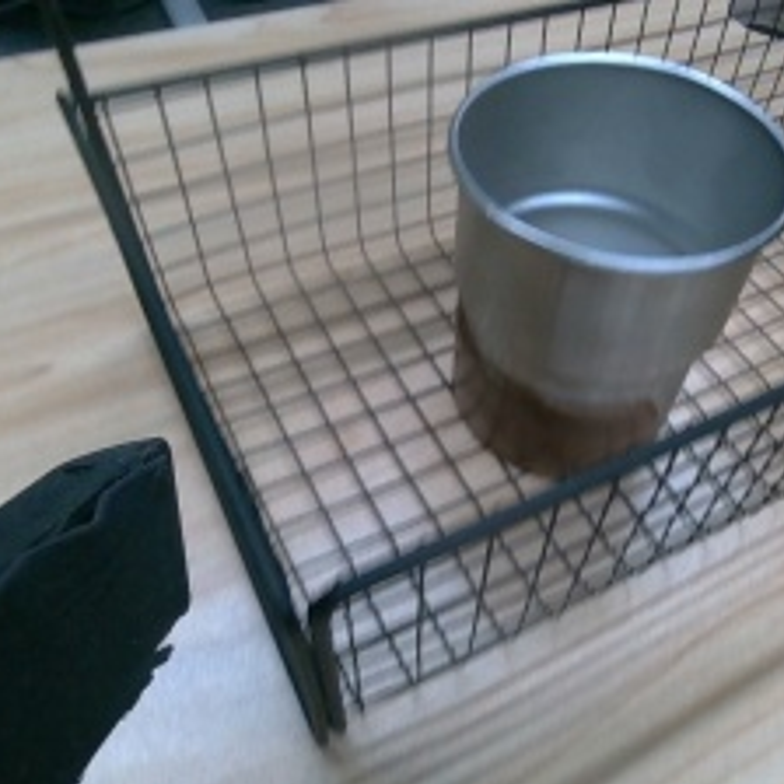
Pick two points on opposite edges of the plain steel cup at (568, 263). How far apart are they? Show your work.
Real span ≈ 6.4 cm
Edge pixels: (456, 267), (753, 258)
Span in pixels = √((753 - 456)² + (267 - 258)²) = 297 px
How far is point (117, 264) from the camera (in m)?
0.252
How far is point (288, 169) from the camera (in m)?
0.288
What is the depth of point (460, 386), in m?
0.216
